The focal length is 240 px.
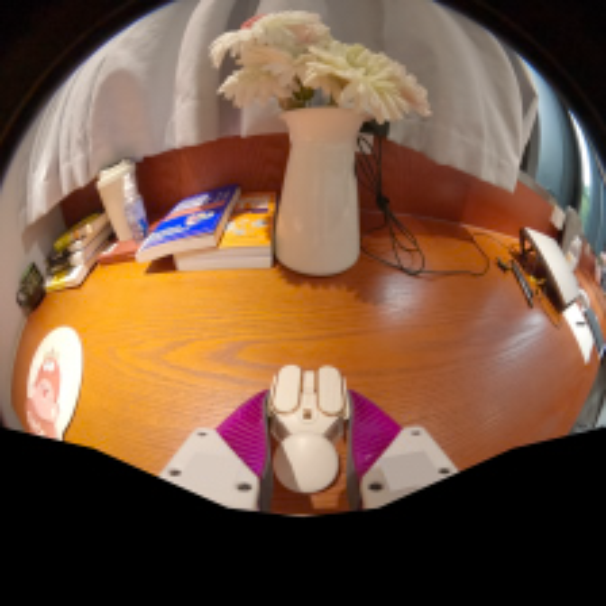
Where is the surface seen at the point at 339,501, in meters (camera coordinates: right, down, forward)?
(0.029, 0.158, 0.134)

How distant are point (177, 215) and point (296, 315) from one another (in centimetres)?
29.4

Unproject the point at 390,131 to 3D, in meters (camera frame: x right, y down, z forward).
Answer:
(0.154, -0.302, 0.313)

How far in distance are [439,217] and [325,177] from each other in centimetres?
41.6

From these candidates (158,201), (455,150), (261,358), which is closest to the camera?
(261,358)

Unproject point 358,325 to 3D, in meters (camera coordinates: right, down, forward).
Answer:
(0.063, 0.027, 0.265)

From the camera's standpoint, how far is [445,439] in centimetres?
16.5

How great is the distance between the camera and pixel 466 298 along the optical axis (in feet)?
0.994

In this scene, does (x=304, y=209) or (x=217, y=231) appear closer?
(x=304, y=209)

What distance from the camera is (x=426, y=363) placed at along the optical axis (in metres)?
0.228

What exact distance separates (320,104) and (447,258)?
34.6cm

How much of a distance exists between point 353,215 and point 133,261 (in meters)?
0.392

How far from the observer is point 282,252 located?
12.62 inches

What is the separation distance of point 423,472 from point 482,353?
254 mm

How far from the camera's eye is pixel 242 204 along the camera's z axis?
406 mm

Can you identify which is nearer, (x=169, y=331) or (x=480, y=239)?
(x=169, y=331)

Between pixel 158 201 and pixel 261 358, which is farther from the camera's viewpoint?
pixel 158 201

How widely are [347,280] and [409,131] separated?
0.309 m

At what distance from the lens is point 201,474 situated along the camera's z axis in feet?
0.205

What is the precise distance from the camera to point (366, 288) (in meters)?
0.312

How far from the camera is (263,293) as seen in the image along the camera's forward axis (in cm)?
30.0

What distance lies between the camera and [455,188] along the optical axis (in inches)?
17.32

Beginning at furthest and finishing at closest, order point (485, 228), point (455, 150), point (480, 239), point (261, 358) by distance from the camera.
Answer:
point (485, 228), point (480, 239), point (455, 150), point (261, 358)
